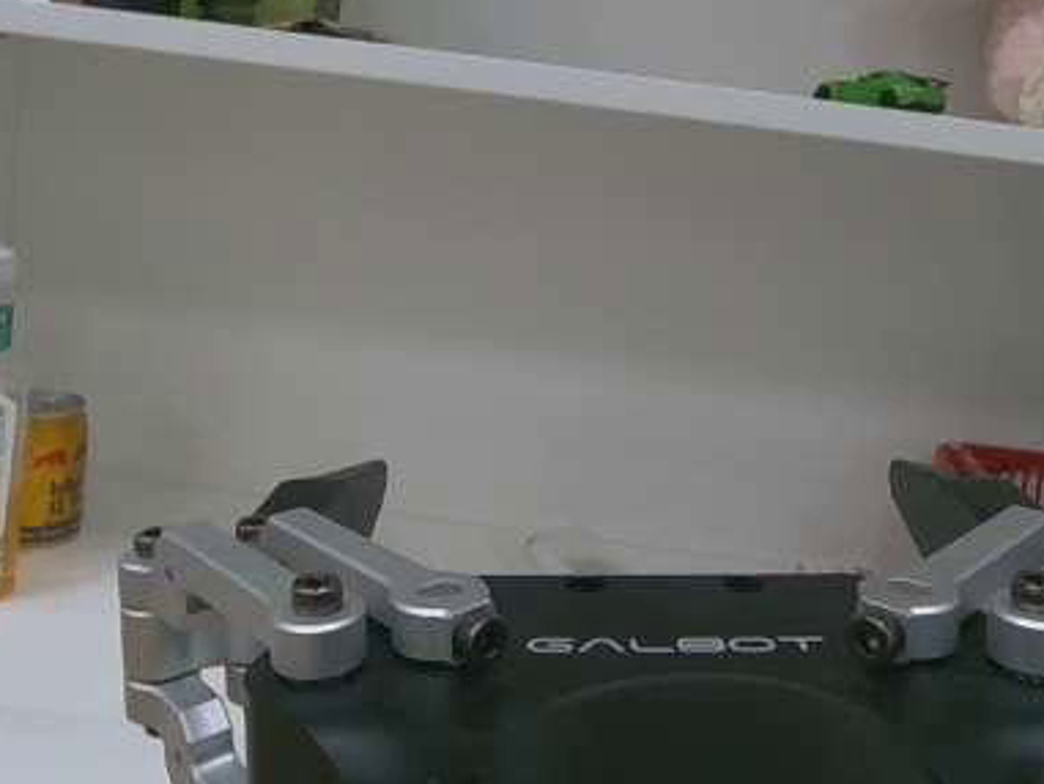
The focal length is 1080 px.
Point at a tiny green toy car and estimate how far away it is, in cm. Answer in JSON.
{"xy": [889, 89], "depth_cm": 60.9}
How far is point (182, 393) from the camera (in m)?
0.834
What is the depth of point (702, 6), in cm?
79.4
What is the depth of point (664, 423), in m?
0.829
